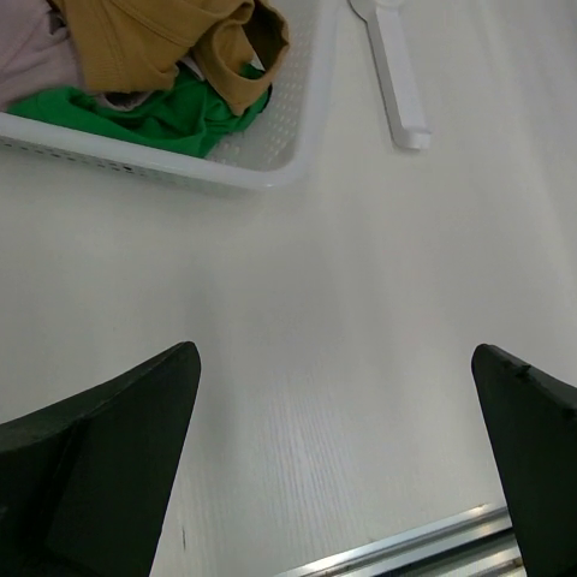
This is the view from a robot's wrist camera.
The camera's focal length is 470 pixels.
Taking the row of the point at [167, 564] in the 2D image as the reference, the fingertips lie above it.
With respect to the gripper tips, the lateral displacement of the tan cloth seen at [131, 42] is 12.2 cm to the left.
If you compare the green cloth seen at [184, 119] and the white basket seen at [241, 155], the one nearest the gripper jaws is the green cloth.
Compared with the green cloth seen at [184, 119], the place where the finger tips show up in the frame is lower.
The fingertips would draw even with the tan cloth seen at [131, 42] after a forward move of 19.7 cm.
